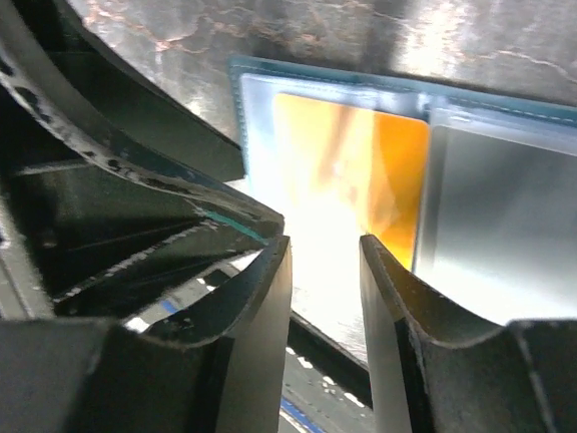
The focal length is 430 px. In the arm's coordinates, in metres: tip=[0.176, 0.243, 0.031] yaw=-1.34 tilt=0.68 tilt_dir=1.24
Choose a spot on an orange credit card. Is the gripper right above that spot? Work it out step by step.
Orange credit card: at (354, 151)
Going straight down, the gripper lands at: (364, 209)
Gap right in the image ≈ -0.003 m
Gap up in the image ≈ 0.025 m
Image right, in the arm's axes = (cos(yaw), sin(yaw)) = (cos(-1.34), sin(-1.34)) = (0.229, -0.973)
Image up, in the arm's axes = (-sin(yaw), cos(yaw)) = (0.973, 0.229)
Move = gap right × image right + gap up × image up = -0.003 × (0.229, -0.973) + 0.025 × (0.973, 0.229) = (0.024, 0.009) m
Target = tip + move = (0.176, 0.243) + (0.024, 0.009) = (0.200, 0.252) m
Distance to move = √(0.024² + 0.009²) = 0.026 m
Lined up (within 0.02 m)? 0.026 ≥ 0.02, so no
